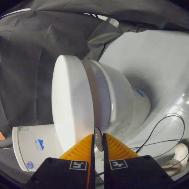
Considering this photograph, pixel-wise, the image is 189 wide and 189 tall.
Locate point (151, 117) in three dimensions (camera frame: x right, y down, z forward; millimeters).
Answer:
(316, 147, 446)

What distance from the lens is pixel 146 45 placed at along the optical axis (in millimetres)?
464

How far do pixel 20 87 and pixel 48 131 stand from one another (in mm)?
633

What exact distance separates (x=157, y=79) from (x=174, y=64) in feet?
0.471

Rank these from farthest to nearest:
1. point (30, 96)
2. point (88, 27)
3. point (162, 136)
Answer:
point (30, 96) > point (88, 27) > point (162, 136)

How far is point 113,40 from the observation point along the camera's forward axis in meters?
0.741

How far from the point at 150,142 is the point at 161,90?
0.340 meters

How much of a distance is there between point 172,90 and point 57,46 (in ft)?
3.126

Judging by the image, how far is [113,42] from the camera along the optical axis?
0.723 metres

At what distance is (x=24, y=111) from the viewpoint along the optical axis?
0.862 metres

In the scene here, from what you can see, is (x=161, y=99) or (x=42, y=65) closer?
(x=161, y=99)

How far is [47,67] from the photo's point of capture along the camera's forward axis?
2.695 ft

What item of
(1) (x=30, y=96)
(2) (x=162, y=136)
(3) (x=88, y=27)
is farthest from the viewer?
(1) (x=30, y=96)

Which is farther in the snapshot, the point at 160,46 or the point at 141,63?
the point at 141,63

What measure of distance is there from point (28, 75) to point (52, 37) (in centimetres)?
47.3

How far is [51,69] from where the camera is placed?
857 mm

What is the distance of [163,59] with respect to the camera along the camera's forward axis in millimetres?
378

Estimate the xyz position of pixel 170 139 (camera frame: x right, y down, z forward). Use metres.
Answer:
(0.377, 0.253, 0.300)

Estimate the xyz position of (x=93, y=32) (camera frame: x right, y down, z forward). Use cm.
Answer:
(-2.2, -69.0, 72.4)

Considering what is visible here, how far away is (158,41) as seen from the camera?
1.228 ft

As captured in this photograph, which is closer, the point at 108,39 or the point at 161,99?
the point at 161,99

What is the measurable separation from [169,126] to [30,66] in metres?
1.154

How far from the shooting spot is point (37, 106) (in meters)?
0.976
